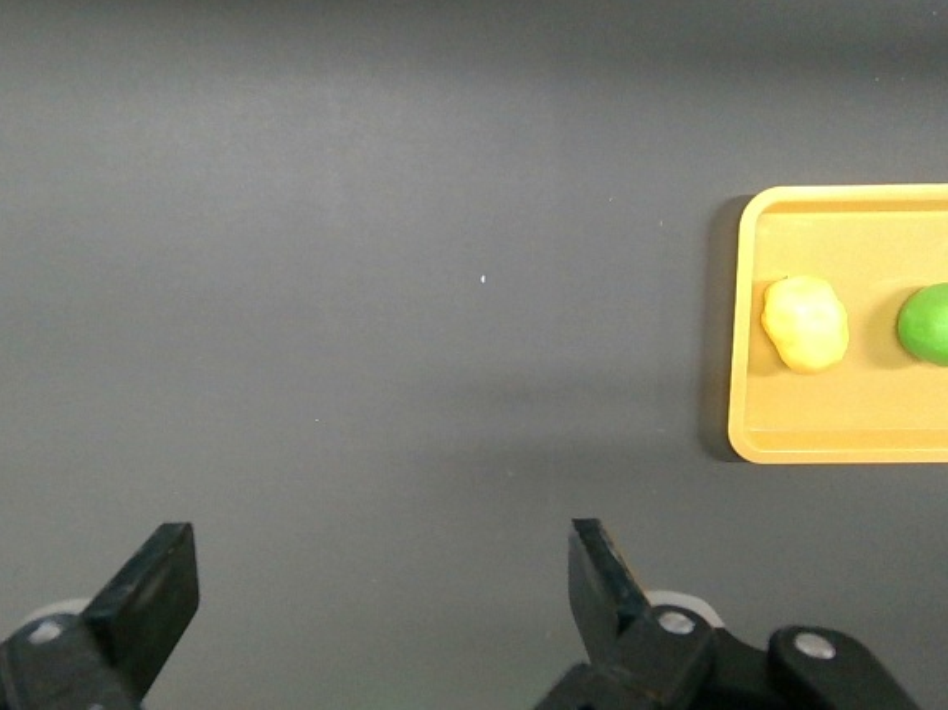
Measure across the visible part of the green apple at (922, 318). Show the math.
Physical size ≈ 6.5 cm
Opposite edges: (922, 289), (922, 359)
Size in the image = 359 - 289 = 70 px
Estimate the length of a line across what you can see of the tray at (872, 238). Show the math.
Physical size ≈ 26.4 cm
Opposite edges: (838, 187), (838, 461)
Size in the image = 461 - 187 = 274 px
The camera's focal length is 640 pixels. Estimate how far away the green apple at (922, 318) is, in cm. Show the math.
Depth = focal length × physical size / size in the image = 640 × 6.5 / 70 = 59.4 cm
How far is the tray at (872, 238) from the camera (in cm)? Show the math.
Depth = focal length × physical size / size in the image = 640 × 26.4 / 274 = 61.7 cm
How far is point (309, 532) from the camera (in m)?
0.671
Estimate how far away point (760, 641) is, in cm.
67.5
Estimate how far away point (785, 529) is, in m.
0.657
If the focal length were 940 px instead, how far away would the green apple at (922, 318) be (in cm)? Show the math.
Depth = focal length × physical size / size in the image = 940 × 6.5 / 70 = 87.3 cm
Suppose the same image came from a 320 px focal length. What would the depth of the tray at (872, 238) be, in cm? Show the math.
Depth = focal length × physical size / size in the image = 320 × 26.4 / 274 = 30.8 cm
